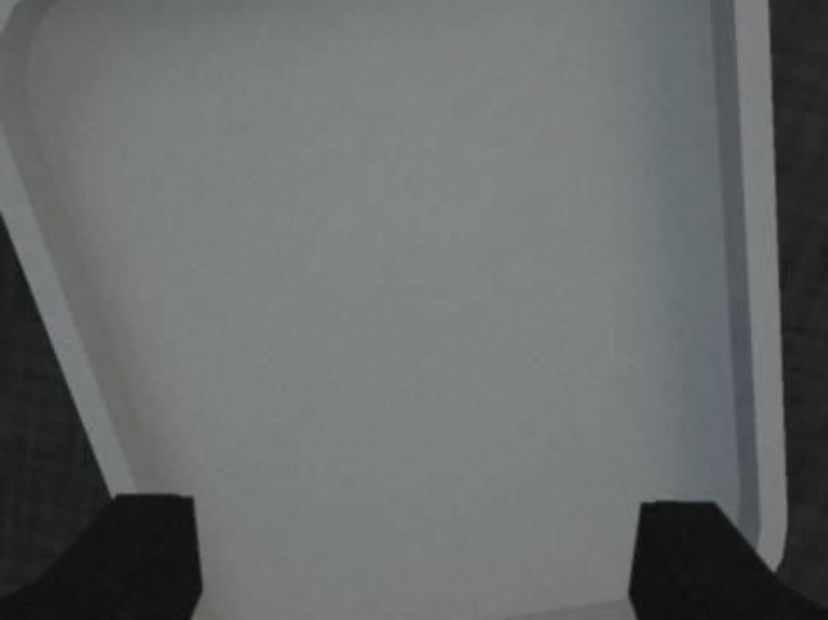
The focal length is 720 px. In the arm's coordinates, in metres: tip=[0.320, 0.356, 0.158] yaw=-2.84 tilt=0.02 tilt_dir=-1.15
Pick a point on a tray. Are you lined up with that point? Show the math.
Tray: pixel (407, 284)
Going straight down, the gripper lands at: (422, 329)
Error right in the picture ≈ -0.004 m
Error up in the picture ≈ 0.014 m
Picture right, in the arm's axes = (cos(yaw), sin(yaw)) = (cos(-2.84), sin(-2.84)) = (-0.955, -0.297)
Picture up, in the arm's axes = (-sin(yaw), cos(yaw)) = (0.297, -0.955)
Move = error right × picture right + error up × picture up = -0.004 × (-0.955, -0.297) + 0.014 × (0.297, -0.955) = (0.008, -0.012) m
Goal = tip + move = (0.320, 0.356) + (0.008, -0.012) = (0.328, 0.344) m
Length of the move = √(0.008² + (-0.012)²) = 0.014 m
Lined up (within 0.02 m)? 0.014 < 0.02, so yes
